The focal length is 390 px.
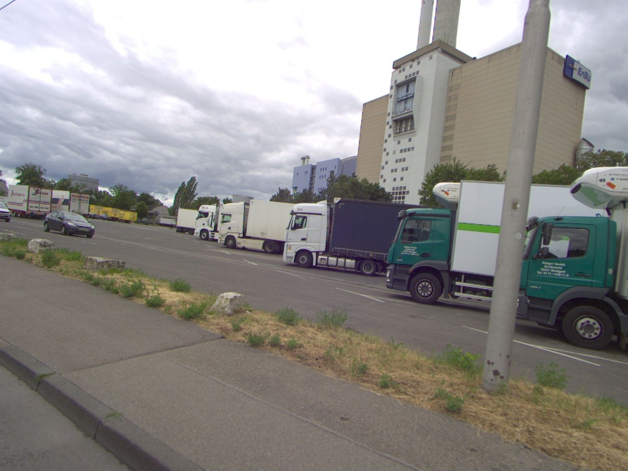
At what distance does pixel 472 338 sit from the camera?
735cm

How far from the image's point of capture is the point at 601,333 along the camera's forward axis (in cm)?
772

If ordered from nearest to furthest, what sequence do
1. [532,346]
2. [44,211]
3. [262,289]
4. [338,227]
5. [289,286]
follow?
[532,346]
[262,289]
[289,286]
[338,227]
[44,211]

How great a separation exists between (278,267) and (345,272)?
3.79 metres

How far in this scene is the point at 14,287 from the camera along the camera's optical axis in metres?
6.45

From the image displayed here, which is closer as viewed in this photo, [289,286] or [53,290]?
[53,290]

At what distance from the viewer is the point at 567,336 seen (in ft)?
26.3

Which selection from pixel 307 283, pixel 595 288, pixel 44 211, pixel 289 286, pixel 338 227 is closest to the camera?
pixel 595 288

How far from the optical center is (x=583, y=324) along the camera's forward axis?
7.86m

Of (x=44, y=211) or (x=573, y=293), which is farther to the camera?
(x=44, y=211)

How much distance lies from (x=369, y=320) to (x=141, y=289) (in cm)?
444

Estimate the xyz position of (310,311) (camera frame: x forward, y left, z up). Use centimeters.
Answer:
(818, 9, -155)

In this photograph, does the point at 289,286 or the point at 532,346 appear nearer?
the point at 532,346

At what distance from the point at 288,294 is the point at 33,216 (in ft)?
169

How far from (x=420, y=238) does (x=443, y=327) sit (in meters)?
4.93

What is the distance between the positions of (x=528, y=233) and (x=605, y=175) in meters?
6.06

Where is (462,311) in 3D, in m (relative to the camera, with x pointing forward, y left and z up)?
(11.68, -4.50, -2.22)

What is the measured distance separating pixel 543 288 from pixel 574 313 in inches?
28.2

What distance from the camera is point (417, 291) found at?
12.6 metres

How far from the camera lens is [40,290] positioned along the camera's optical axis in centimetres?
629

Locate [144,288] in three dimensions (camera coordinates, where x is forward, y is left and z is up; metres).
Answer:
(6.84, 3.00, -0.90)

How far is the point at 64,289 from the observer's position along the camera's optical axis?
6528 millimetres

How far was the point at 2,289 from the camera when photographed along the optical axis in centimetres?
616
